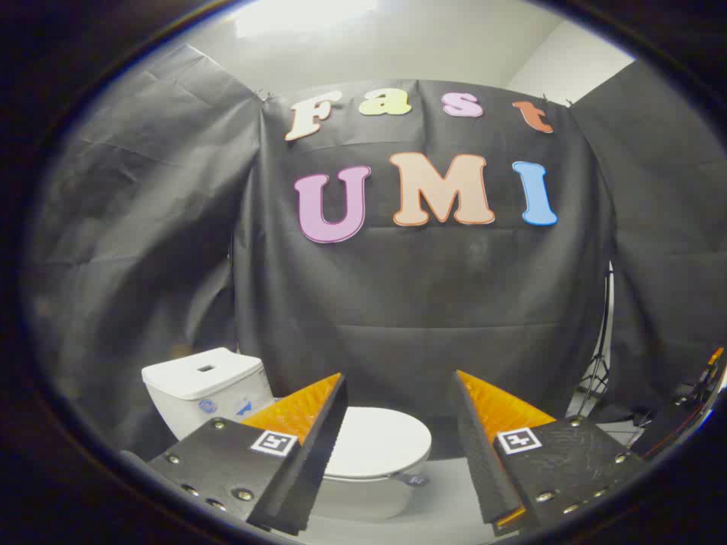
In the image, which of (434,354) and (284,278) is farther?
(284,278)

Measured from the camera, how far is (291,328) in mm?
877

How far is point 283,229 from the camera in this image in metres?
0.931

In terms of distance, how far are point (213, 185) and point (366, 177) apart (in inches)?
24.06

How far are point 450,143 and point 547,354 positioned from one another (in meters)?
0.996

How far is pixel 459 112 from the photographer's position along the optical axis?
852mm

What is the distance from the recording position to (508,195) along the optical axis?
2.479 feet

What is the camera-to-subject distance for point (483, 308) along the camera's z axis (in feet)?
2.387

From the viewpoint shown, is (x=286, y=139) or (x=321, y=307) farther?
(x=286, y=139)

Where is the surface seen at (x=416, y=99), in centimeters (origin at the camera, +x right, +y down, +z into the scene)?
(20.2, -95.5, 88.7)

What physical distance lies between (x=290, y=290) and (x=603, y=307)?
1.263 meters

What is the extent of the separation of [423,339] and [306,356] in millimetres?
435

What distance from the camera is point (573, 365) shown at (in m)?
0.634

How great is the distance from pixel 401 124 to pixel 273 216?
2.276ft

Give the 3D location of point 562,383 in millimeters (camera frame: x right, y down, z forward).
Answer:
(748, 495, 633)

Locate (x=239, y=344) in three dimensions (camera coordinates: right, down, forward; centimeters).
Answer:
(-49.5, 30.8, 85.0)

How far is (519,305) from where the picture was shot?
69.4 centimetres

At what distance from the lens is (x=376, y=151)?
868mm

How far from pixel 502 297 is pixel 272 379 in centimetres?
94.0

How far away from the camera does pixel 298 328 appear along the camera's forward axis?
0.872 m

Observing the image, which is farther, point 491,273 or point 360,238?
point 360,238
